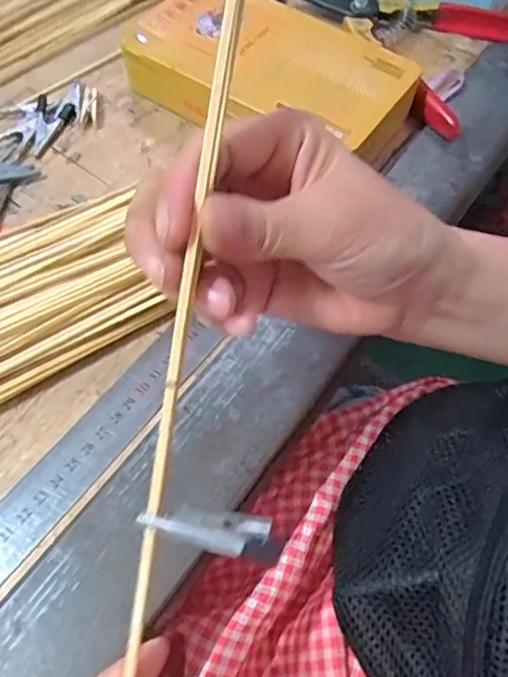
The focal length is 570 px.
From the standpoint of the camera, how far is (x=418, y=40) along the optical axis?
0.439 m

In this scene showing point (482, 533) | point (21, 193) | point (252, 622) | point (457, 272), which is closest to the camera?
point (457, 272)

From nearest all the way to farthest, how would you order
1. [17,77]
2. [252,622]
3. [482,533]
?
1. [482,533]
2. [252,622]
3. [17,77]

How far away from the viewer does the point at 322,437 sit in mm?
355

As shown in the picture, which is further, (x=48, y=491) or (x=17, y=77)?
(x=17, y=77)

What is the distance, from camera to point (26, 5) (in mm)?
429

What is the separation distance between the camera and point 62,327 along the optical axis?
0.291 m

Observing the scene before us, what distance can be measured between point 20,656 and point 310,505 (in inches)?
6.49

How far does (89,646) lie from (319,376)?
161 millimetres

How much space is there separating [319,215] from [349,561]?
197mm

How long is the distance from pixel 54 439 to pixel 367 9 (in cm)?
38.5

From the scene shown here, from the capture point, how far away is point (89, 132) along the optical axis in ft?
1.264

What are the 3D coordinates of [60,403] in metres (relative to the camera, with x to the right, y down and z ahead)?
(-0.100, 0.033, 0.297)

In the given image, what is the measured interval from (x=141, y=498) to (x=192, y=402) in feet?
0.175

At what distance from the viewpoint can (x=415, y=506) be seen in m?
0.298

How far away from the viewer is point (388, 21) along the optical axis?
43.7 cm

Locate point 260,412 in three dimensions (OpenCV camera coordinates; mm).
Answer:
(3, 38, 295)

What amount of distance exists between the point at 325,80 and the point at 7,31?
243mm

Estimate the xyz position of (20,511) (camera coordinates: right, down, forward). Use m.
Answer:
(-0.109, 0.081, 0.272)

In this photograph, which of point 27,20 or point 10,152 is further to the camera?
point 27,20

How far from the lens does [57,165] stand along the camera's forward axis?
14.62 inches

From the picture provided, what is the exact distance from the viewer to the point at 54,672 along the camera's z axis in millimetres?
239

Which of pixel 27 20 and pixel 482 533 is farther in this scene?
pixel 27 20
